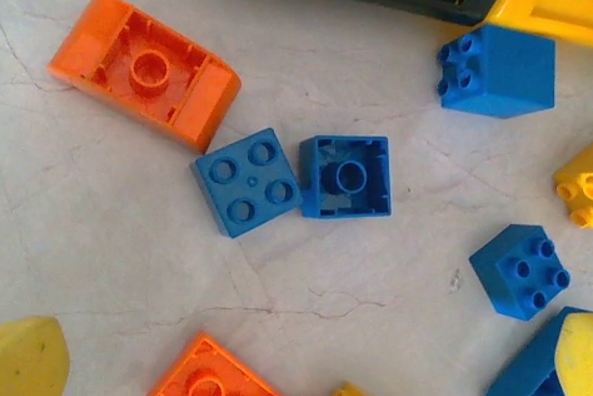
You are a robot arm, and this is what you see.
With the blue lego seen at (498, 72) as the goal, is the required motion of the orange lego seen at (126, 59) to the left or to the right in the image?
right

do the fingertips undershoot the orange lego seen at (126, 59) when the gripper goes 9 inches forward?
no

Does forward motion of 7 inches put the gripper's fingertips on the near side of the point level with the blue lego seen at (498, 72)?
no

